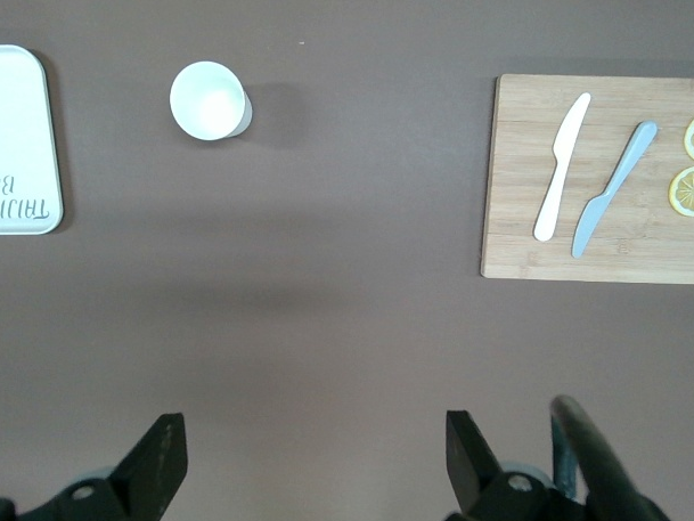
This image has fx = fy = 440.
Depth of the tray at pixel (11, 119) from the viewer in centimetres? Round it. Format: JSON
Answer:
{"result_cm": 52}
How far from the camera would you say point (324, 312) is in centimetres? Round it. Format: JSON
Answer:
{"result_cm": 57}
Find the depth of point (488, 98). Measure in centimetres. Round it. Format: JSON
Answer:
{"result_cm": 51}
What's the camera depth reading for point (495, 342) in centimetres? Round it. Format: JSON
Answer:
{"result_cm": 57}
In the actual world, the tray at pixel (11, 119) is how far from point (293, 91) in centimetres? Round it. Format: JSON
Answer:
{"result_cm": 34}
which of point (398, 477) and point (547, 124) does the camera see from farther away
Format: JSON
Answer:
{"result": "point (398, 477)"}
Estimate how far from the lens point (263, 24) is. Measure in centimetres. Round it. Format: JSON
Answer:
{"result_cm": 50}
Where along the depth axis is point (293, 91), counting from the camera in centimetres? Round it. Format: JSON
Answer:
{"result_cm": 52}
